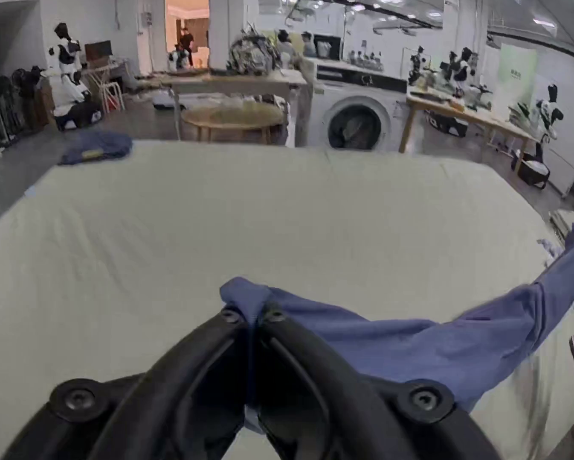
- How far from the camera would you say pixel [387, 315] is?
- The depth is 16 inches.
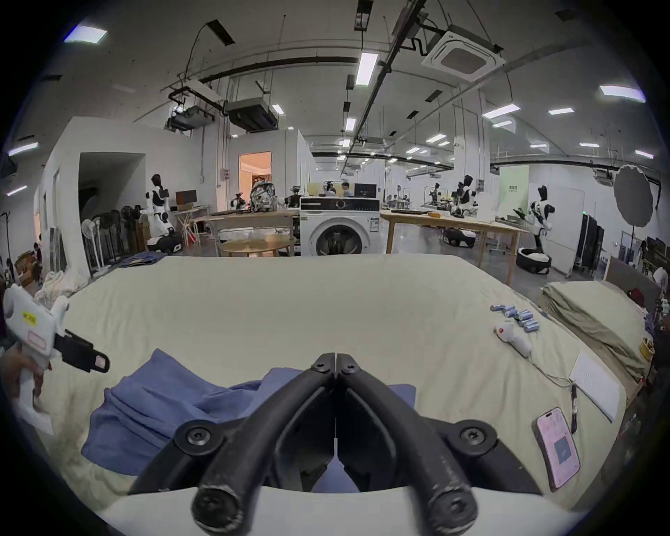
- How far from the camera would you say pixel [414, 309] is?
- The depth is 20 inches.
